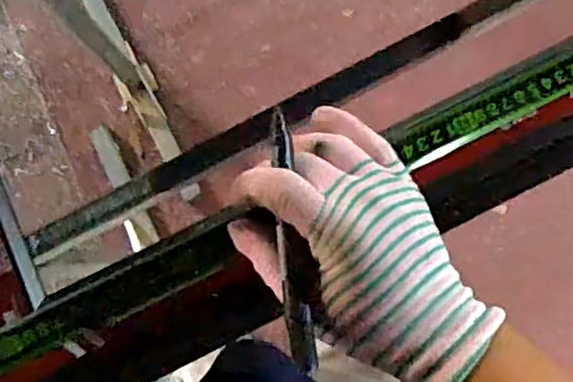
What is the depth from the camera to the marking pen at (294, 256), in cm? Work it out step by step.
Opposite edges: (280, 109), (305, 372)
True span parallel to the image plane ≈ 14.3 cm
Span in the image = √((305 - 280)² + (372 - 109)²) = 264 px
Focal length ≈ 650 px
Distance = focal length × true span / span in the image = 650 × 14.3 / 264 = 35.2 cm
